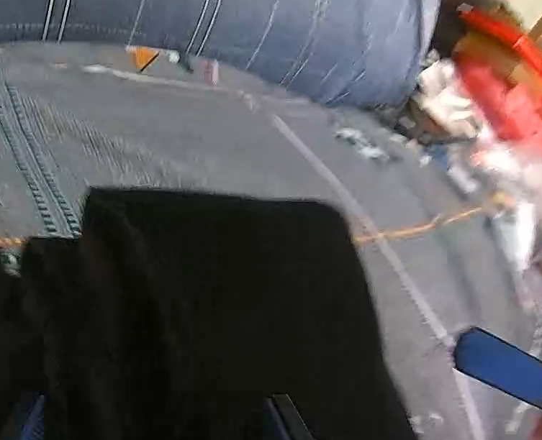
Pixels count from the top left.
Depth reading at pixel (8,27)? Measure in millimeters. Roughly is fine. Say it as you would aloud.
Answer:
Two hundred ninety-one millimetres
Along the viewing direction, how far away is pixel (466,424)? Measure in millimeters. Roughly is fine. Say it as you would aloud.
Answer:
Two hundred sixty-five millimetres
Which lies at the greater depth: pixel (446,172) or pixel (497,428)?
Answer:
Pixel (446,172)
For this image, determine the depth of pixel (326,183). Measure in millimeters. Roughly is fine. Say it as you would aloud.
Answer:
Three hundred fifty-one millimetres
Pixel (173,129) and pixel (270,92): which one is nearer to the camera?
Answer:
Pixel (173,129)
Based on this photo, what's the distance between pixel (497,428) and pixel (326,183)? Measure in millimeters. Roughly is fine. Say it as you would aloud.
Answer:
Two hundred forty-one millimetres
